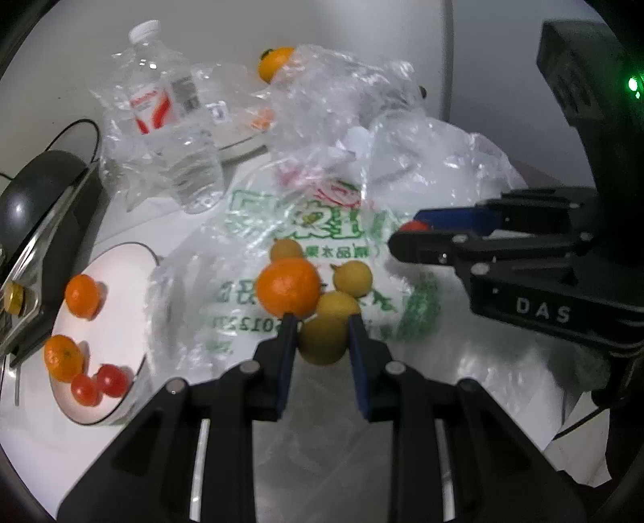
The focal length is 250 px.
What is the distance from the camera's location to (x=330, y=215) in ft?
0.72

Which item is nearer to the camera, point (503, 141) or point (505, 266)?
point (505, 266)

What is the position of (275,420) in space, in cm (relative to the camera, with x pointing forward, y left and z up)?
(6.5, 1.4, -5.0)

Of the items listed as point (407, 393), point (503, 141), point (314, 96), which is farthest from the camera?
point (503, 141)

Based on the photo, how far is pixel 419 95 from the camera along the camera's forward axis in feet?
0.61

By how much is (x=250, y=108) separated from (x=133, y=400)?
13.77 inches

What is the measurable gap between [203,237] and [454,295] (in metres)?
0.20

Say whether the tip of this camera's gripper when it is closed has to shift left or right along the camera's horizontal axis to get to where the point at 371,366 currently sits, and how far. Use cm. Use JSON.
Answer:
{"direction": "right", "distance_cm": 1.9}

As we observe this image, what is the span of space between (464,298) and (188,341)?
0.19m

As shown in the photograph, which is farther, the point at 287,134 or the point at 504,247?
the point at 287,134

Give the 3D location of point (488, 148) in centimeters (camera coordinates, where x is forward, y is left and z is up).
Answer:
(16.8, -15.2, 10.1)

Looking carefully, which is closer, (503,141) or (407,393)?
(407,393)

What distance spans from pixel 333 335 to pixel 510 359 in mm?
122

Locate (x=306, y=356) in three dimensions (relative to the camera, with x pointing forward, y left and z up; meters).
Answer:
(0.111, 0.006, -0.046)

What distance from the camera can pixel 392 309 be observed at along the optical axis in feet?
0.51

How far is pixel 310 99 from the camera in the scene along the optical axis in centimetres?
18.5

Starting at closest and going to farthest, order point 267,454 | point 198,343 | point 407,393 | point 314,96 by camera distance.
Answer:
point 407,393 → point 267,454 → point 198,343 → point 314,96

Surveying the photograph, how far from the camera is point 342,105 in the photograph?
0.625 feet

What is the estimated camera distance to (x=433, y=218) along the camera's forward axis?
14.5cm

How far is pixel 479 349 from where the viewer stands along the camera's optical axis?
0.13 metres

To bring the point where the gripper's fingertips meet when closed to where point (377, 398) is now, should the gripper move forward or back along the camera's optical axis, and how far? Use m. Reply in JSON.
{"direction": "back", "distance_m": 0.062}

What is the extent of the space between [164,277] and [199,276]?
0.04 meters

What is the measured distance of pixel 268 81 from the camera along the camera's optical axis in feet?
1.25

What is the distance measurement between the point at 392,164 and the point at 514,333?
0.17 meters

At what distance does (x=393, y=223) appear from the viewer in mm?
201

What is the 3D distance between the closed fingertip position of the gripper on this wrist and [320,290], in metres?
0.03

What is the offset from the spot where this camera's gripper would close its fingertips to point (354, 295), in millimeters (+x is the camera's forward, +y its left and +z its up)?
(22, -22, 12)
